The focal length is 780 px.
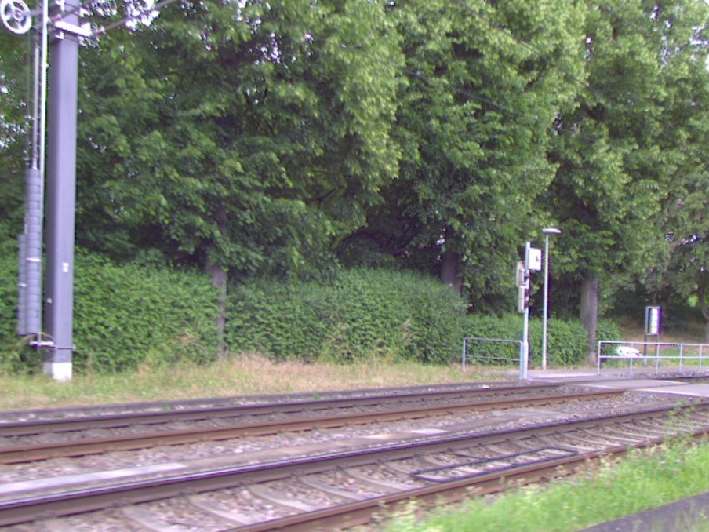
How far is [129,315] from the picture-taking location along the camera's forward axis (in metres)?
14.2

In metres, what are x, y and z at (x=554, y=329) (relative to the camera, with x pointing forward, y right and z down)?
(26.11, 6.39, 2.02)

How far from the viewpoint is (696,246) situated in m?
46.7

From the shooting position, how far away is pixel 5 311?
12.7 metres

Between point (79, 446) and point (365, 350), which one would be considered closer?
point (79, 446)

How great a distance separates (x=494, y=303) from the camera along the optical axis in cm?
2470

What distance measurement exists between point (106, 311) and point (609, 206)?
1848 centimetres

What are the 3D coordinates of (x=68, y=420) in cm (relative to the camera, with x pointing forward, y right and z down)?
(930, -357, 185)

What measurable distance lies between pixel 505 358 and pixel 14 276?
49.0 ft

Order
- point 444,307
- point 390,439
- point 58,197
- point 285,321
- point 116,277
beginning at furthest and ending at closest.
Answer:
point 444,307, point 285,321, point 116,277, point 58,197, point 390,439

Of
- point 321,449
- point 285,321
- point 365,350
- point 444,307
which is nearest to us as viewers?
point 321,449

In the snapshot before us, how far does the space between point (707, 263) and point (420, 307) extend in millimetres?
36423

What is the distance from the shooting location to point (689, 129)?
2791 cm

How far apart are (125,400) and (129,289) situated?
3654 millimetres

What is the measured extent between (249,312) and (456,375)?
505cm

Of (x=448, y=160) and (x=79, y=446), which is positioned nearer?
(x=79, y=446)

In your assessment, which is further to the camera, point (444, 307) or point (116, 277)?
point (444, 307)

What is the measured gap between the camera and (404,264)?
73.3ft

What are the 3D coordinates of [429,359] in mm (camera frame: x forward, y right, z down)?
(20572, 1912, 2355)

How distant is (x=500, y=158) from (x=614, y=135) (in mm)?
8037

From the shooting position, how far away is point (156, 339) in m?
14.7

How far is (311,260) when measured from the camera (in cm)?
1846

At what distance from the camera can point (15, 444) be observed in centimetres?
731
